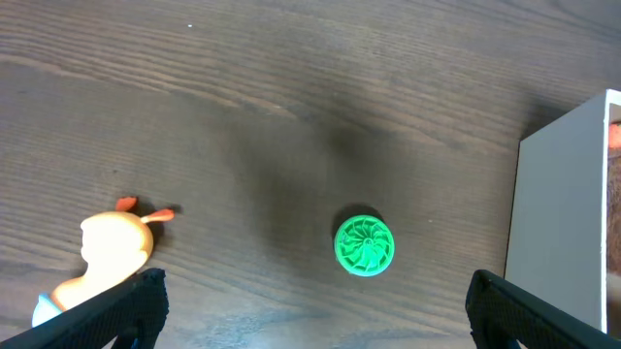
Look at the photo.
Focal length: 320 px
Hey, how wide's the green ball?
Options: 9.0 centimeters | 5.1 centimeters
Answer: 5.1 centimeters
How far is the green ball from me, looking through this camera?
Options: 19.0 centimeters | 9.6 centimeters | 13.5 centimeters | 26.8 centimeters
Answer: 26.8 centimeters
